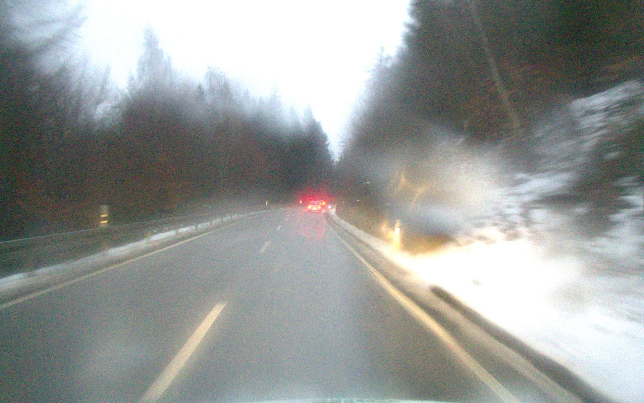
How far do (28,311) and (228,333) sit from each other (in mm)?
3069

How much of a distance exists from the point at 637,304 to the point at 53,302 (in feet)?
26.2

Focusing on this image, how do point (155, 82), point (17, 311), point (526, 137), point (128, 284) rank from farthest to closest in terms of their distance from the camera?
point (155, 82)
point (526, 137)
point (128, 284)
point (17, 311)

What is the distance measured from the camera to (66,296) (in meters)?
8.46

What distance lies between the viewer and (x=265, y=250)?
1687 centimetres

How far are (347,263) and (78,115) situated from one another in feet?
45.8

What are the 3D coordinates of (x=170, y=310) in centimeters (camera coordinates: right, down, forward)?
(-215, 147, 744)

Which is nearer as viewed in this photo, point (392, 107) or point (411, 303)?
point (411, 303)

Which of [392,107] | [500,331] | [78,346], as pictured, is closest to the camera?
[78,346]

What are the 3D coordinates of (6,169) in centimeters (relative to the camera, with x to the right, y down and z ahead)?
(-1330, -113, 2243)

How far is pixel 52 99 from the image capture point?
2189cm

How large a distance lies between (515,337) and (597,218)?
4.92 meters

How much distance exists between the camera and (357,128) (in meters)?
55.2

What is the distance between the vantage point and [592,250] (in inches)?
373

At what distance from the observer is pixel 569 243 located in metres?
10.3

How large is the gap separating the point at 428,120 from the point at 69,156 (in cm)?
2383

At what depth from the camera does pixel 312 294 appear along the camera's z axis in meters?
9.03

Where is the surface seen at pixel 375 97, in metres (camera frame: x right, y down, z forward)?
(4.87, -9.72, 55.18)

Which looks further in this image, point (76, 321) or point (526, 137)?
point (526, 137)

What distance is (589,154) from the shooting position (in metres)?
12.1

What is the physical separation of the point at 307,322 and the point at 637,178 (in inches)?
282

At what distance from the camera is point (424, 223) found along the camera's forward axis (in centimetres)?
1388
